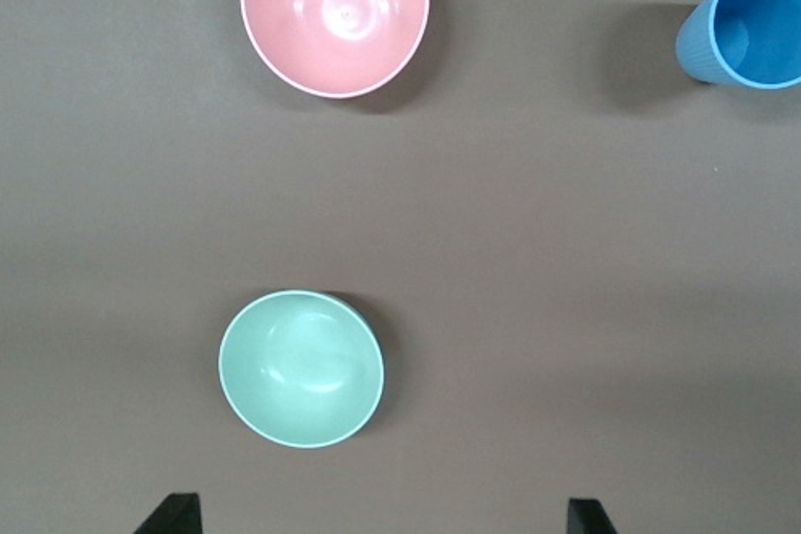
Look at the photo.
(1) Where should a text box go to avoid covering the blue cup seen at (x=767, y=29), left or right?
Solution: Left
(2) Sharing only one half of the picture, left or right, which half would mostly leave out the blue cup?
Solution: Left
